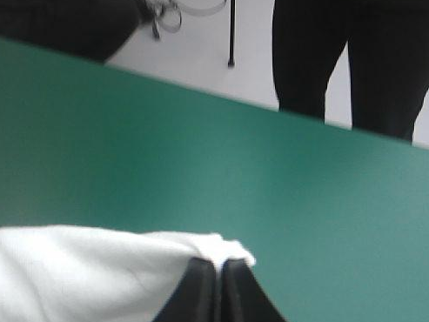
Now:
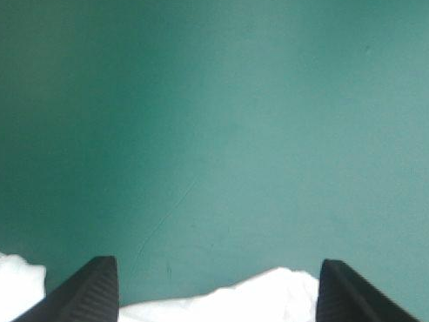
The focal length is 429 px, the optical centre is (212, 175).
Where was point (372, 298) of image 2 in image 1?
on the gripper
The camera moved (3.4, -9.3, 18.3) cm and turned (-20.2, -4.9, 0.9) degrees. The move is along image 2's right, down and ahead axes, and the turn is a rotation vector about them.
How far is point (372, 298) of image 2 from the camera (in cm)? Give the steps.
Same point in image 1: it moves with the camera, so can't triangulate
Depth by eye ≈ 9.6 cm
